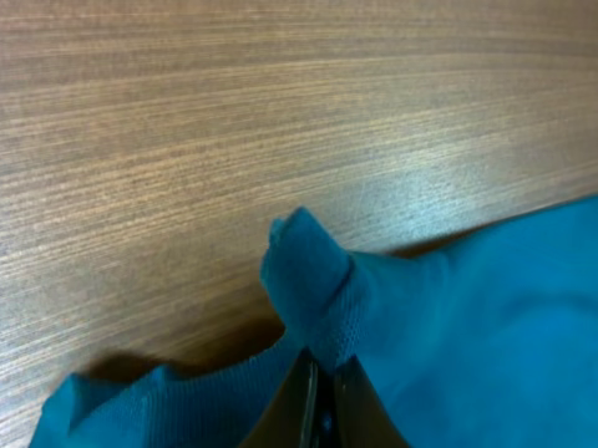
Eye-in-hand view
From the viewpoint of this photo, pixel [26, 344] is 7.5 inches away.
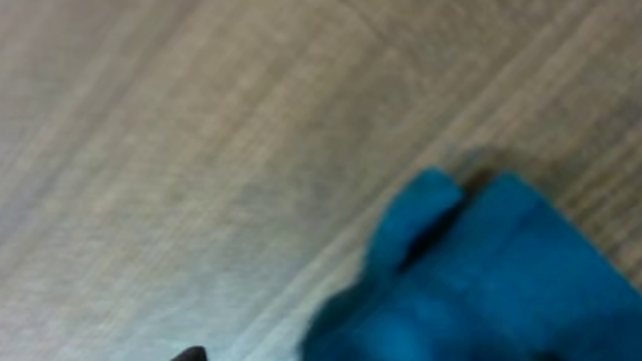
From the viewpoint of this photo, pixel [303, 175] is 5.3 inches away.
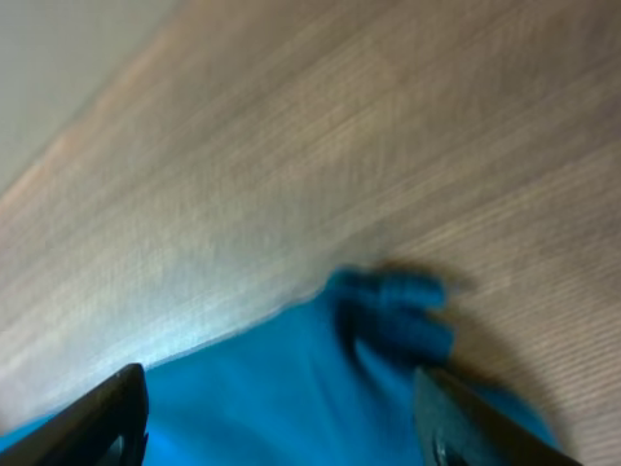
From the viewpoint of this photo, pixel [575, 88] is 6.9 inches away.
